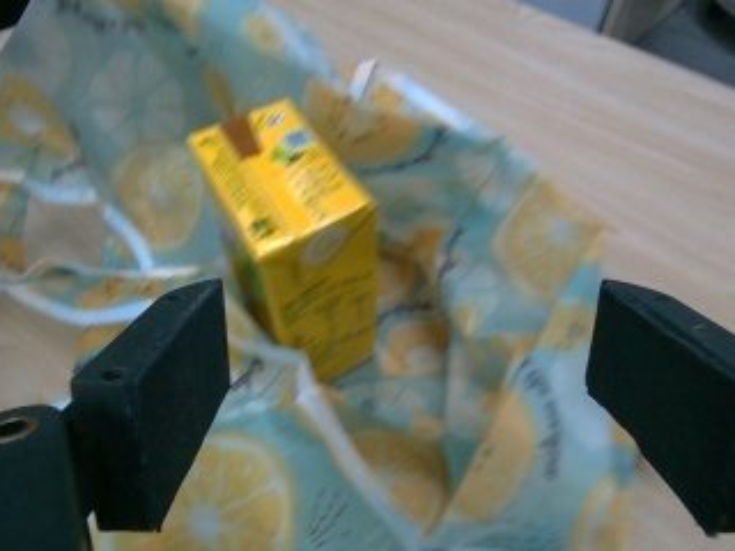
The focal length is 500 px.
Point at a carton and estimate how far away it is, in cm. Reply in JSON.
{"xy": [285, 235], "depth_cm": 14.7}
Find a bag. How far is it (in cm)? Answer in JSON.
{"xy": [478, 345], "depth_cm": 20.0}
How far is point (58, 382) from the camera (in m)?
0.235
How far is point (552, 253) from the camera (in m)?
0.189
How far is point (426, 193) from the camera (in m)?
0.214
